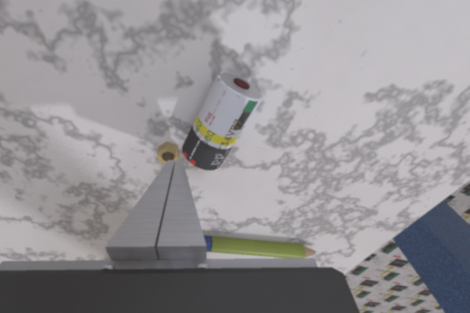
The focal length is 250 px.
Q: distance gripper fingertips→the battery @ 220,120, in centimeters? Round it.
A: ~5 cm
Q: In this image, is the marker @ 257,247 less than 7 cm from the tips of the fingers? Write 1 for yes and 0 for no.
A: 0
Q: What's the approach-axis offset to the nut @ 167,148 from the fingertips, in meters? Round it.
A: ~0.01 m
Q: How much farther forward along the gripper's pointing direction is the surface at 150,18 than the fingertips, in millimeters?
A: ~19 mm
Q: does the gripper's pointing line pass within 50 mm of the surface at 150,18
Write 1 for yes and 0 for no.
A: 0
